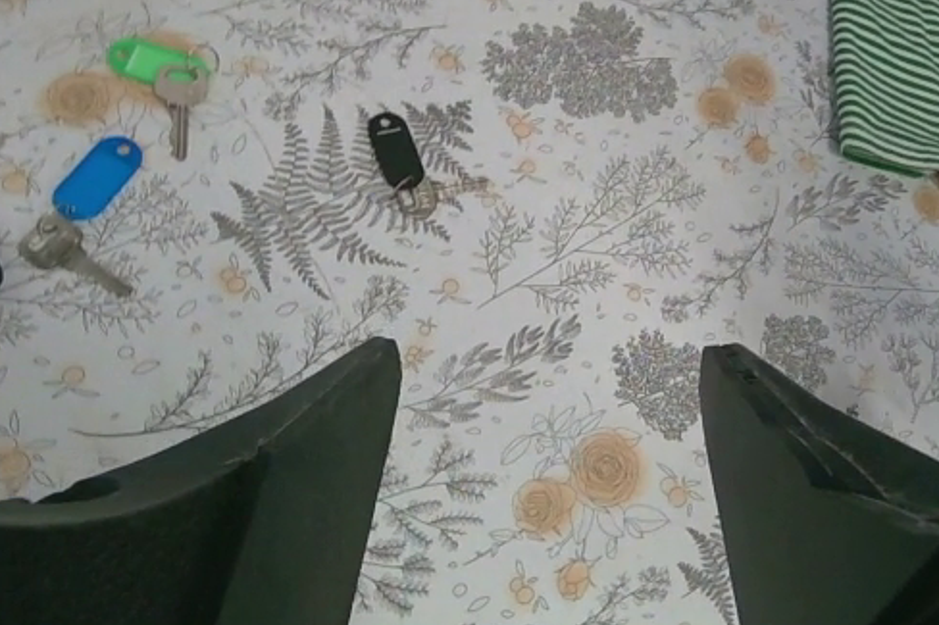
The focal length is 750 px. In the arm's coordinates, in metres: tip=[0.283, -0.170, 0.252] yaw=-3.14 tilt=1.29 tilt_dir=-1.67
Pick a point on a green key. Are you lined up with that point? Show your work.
Green key: pixel (133, 60)
Where the gripper would land if lowered straight down: (385, 482)
Gap right in the picture ≈ -0.149 m
Gap up in the picture ≈ 0.201 m
Picture right, in the arm's axes = (cos(yaw), sin(yaw)) = (cos(-3.14), sin(-3.14)) = (-1.000, -0.002)
Picture up, in the arm's axes = (-sin(yaw), cos(yaw)) = (0.002, -1.000)
Move = gap right × picture right + gap up × picture up = -0.149 × (-1.000, -0.002) + 0.201 × (0.002, -1.000) = (0.149, -0.201) m
Goal = tip + move = (0.283, -0.170) + (0.149, -0.201) = (0.432, -0.371) m
Length of the move = √(0.149² + (-0.201)²) = 0.250 m
Lined up (within 0.02 m)? 0.250 ≥ 0.02, so no
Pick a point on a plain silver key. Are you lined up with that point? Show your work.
Plain silver key: pixel (52, 245)
Where the gripper would land if lowered straight down: (385, 482)
Gap right in the picture ≈ -0.162 m
Gap up in the picture ≈ 0.098 m
Picture right, in the arm's axes = (cos(yaw), sin(yaw)) = (cos(-3.14), sin(-3.14)) = (-1.000, -0.002)
Picture up, in the arm's axes = (-sin(yaw), cos(yaw)) = (0.002, -1.000)
Move = gap right × picture right + gap up × picture up = -0.162 × (-1.000, -0.002) + 0.098 × (0.002, -1.000) = (0.162, -0.098) m
Goal = tip + move = (0.283, -0.170) + (0.162, -0.098) = (0.445, -0.268) m
Length of the move = √(0.162² + (-0.098)²) = 0.189 m
Lined up (within 0.02 m)? 0.189 ≥ 0.02, so no
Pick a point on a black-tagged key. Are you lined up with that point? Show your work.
Black-tagged key: pixel (395, 149)
Where the gripper would land if lowered straight down: (385, 482)
Gap right in the picture ≈ -0.013 m
Gap up in the picture ≈ 0.175 m
Picture right, in the arm's axes = (cos(yaw), sin(yaw)) = (cos(-3.14), sin(-3.14)) = (-1.000, -0.002)
Picture up, in the arm's axes = (-sin(yaw), cos(yaw)) = (0.002, -1.000)
Move = gap right × picture right + gap up × picture up = -0.013 × (-1.000, -0.002) + 0.175 × (0.002, -1.000) = (0.013, -0.175) m
Goal = tip + move = (0.283, -0.170) + (0.013, -0.175) = (0.296, -0.345) m
Length of the move = √(0.013² + (-0.175)²) = 0.175 m
Lined up (within 0.02 m)? 0.175 ≥ 0.02, so no
